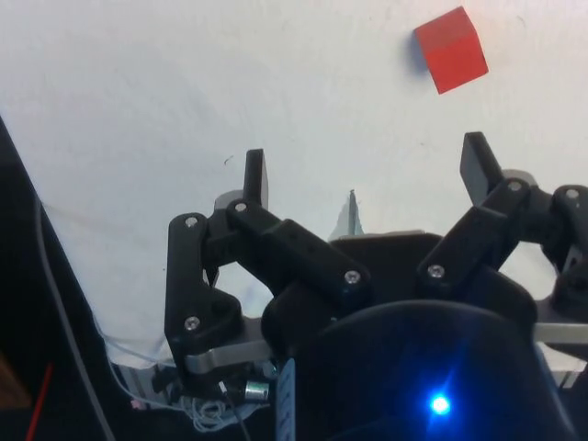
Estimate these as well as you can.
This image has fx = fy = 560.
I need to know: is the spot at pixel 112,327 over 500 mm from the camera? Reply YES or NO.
YES
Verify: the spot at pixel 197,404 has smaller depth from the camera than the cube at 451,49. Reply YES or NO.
NO
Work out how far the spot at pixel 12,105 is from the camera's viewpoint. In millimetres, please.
591 mm
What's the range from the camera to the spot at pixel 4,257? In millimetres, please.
1196 mm
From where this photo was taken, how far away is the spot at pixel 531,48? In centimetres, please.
56.5 cm
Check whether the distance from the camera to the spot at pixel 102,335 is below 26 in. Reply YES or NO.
NO
